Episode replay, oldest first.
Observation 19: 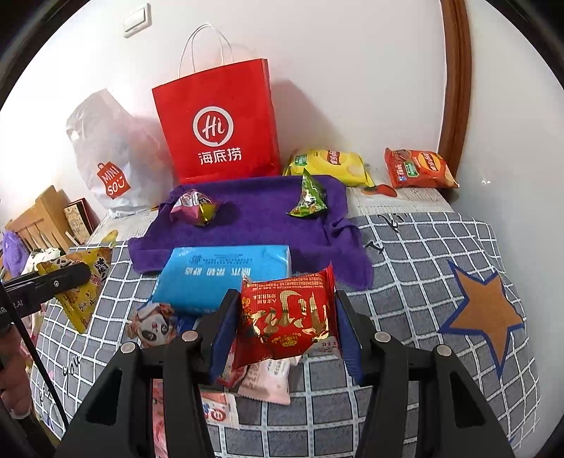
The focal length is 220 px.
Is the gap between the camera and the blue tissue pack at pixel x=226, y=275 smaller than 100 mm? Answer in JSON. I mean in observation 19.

{"value": false}

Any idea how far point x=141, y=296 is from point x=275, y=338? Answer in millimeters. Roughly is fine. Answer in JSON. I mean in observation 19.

{"value_mm": 283}

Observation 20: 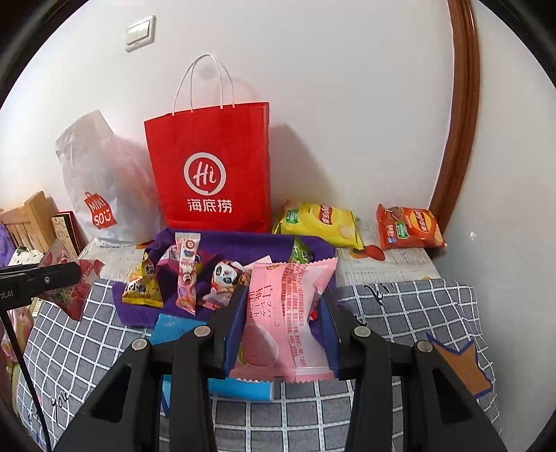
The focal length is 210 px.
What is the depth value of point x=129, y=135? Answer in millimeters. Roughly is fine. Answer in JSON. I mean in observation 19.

{"value_mm": 331}

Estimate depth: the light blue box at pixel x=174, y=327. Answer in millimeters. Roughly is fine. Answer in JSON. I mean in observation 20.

{"value_mm": 220}

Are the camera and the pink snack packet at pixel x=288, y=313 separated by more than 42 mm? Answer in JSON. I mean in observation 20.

{"value": true}

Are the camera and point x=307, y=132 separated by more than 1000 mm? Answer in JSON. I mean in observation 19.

{"value": false}

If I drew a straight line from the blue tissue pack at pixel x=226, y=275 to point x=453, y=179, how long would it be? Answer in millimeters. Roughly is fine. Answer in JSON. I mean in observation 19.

{"value_mm": 551}

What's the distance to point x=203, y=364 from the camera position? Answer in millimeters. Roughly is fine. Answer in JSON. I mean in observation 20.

{"value_mm": 62}

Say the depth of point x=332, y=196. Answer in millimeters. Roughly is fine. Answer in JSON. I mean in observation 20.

{"value_mm": 510}

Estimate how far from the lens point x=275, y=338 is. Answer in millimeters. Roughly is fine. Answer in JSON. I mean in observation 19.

{"value_mm": 91}

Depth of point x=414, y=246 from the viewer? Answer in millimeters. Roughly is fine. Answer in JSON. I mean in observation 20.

{"value_mm": 449}

